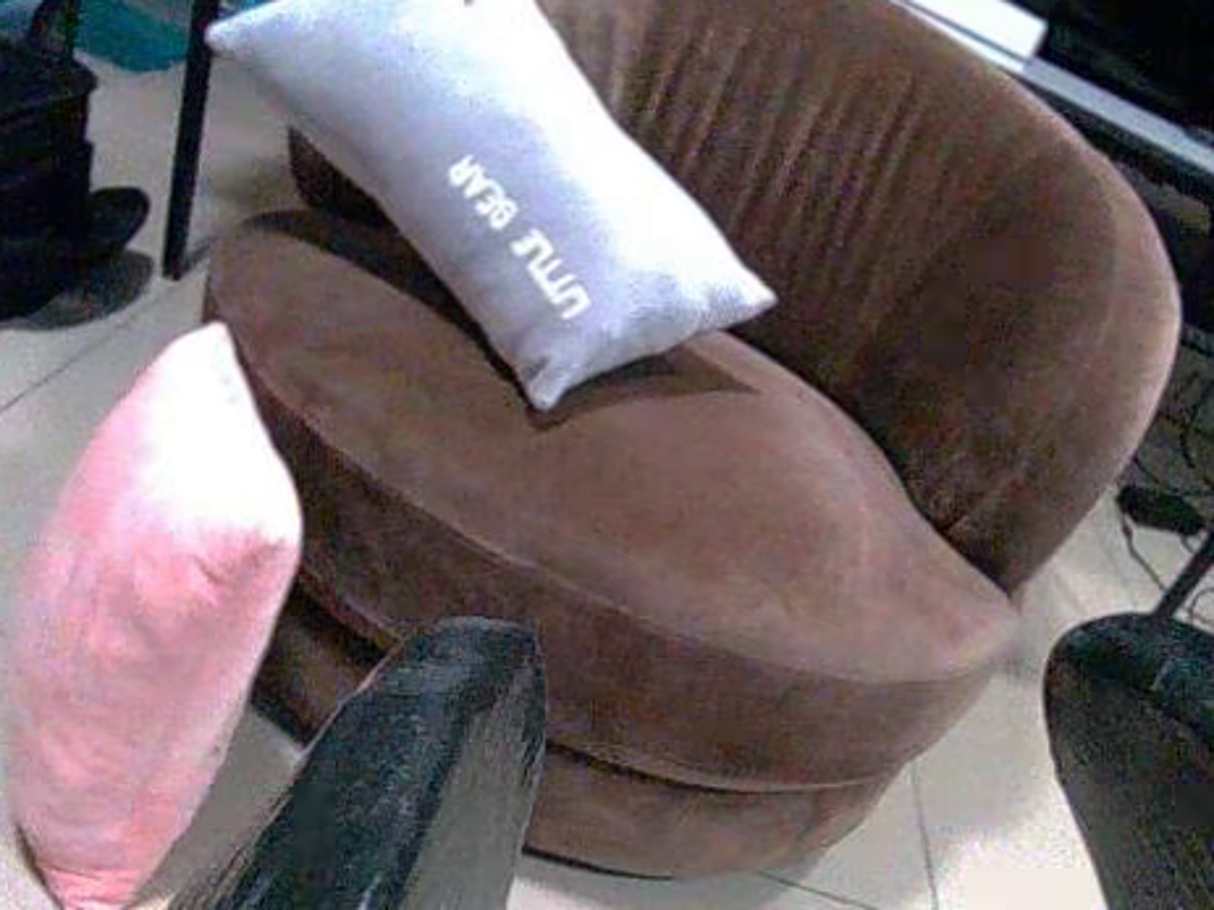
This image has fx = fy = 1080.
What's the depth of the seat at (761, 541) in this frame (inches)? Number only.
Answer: 31.8
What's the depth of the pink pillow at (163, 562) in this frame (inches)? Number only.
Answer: 25.3
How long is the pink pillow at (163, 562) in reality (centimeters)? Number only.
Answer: 38.5
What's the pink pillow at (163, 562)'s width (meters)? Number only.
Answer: 0.173
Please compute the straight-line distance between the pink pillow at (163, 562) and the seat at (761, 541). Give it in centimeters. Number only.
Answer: 40.0
